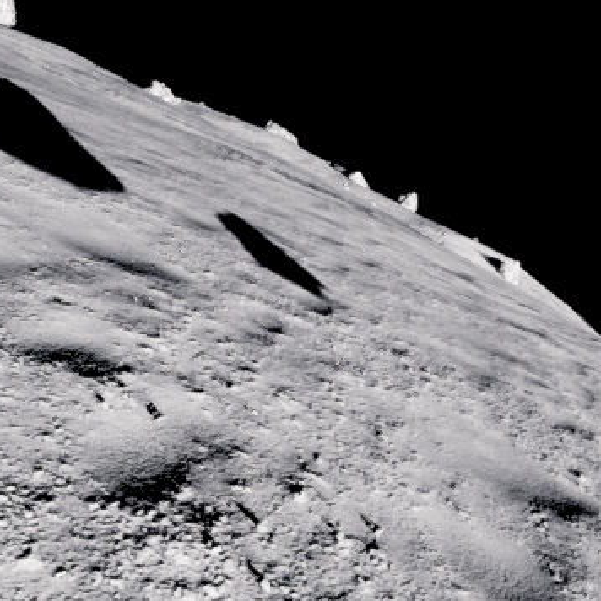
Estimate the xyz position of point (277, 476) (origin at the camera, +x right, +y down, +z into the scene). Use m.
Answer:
(-0.14, 1.02, 3.01)

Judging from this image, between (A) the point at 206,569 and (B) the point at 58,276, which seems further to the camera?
(B) the point at 58,276

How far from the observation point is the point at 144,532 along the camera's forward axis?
2166mm

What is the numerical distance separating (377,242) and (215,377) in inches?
397

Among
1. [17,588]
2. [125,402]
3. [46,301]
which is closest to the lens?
[17,588]

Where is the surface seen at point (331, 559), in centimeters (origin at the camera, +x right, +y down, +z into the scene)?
(15, 130, 259)

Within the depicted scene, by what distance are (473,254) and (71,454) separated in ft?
278

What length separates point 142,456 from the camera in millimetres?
2613

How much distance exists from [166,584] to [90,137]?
9.27 meters

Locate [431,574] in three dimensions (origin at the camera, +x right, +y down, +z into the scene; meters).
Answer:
(0.70, 1.49, 2.86)

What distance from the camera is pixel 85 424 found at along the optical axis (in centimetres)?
262

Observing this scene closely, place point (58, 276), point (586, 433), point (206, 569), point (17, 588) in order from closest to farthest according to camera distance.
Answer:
point (17, 588)
point (206, 569)
point (58, 276)
point (586, 433)

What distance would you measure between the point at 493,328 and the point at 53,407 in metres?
8.88

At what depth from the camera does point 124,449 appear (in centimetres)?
259

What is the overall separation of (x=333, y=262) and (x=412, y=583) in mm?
6847

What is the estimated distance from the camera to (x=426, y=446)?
4334 millimetres

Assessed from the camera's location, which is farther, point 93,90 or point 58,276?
point 93,90

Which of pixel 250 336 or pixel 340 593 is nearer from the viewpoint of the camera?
pixel 340 593

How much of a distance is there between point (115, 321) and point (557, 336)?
11.3 metres

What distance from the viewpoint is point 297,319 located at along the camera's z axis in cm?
574

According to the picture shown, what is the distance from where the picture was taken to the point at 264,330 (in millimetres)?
5023

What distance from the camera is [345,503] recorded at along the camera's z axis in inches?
121

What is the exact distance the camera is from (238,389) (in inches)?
148
